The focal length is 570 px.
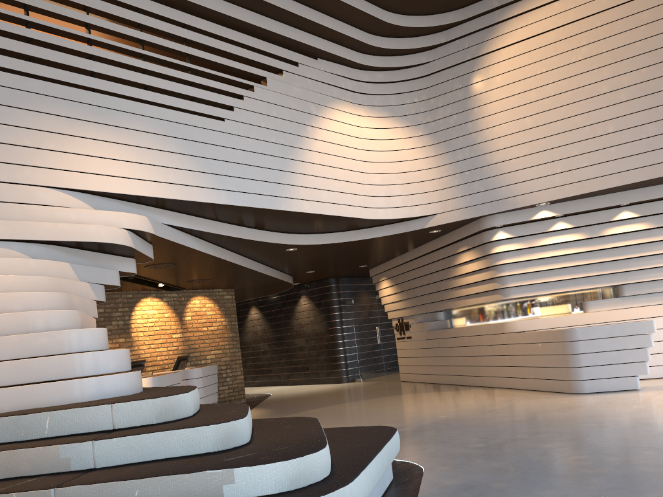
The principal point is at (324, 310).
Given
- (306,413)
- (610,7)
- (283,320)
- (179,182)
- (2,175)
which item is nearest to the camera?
(2,175)

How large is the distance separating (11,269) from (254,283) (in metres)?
7.55

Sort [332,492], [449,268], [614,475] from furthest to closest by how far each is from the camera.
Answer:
[449,268], [614,475], [332,492]

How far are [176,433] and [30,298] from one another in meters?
2.05

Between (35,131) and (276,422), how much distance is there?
358 cm

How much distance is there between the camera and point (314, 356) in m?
15.0

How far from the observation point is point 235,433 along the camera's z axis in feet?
11.3

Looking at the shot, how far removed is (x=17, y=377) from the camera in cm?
396

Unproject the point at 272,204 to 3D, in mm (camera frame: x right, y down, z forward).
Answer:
(-674, -1351, 7311)

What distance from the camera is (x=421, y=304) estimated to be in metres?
11.6

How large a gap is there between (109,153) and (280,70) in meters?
3.04

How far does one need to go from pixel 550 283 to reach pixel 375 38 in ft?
15.0

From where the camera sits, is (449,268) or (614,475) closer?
(614,475)

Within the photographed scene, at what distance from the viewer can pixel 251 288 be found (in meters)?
13.2

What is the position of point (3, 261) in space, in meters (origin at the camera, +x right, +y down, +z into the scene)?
(-2.72, -0.41, 4.84)

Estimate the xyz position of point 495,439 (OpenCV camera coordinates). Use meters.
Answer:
(1.65, 1.24, 5.51)

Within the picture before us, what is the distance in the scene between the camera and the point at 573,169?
7797 mm

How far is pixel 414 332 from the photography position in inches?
480

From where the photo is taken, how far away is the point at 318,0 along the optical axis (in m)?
7.53

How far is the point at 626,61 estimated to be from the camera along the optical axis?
7.43m

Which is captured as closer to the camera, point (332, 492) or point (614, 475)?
point (332, 492)

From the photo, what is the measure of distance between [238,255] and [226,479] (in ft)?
22.0

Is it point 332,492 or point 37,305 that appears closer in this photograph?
point 332,492
